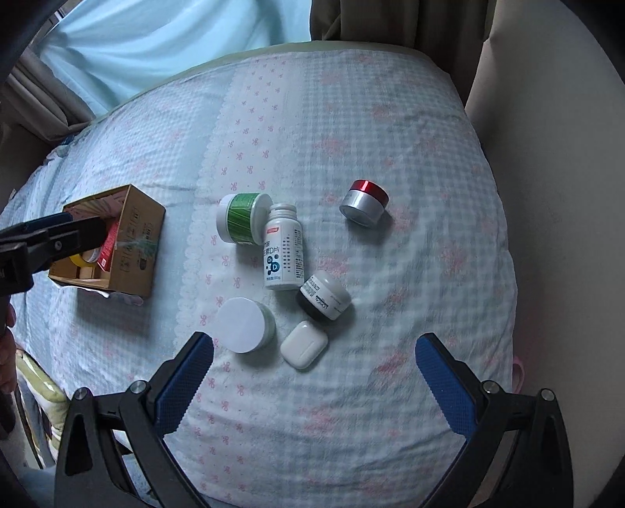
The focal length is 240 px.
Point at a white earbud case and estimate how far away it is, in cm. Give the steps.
Pixel: (304, 344)
Edges: (290, 333), (317, 357)
Size in the image = sqrt((317 - 290)**2 + (357 - 333)**2) = 36 px
Real size ~ 4.3 cm
Depth = focal length * real size / size in the image = 240 * 4.3 / 36 = 28.7 cm
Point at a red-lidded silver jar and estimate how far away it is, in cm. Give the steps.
Pixel: (365, 202)
Edges: (347, 193), (383, 213)
Size in the image = sqrt((383 - 347)**2 + (213 - 193)**2) = 41 px
Real size ~ 4.9 cm
Depth = focal length * real size / size in the image = 240 * 4.9 / 41 = 28.7 cm
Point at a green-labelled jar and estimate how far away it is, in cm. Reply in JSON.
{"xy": [242, 219], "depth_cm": 25.6}
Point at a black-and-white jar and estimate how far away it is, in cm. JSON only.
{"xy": [324, 299], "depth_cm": 24.7}
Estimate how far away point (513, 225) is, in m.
0.279
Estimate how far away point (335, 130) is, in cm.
33.4
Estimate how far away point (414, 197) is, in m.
0.293
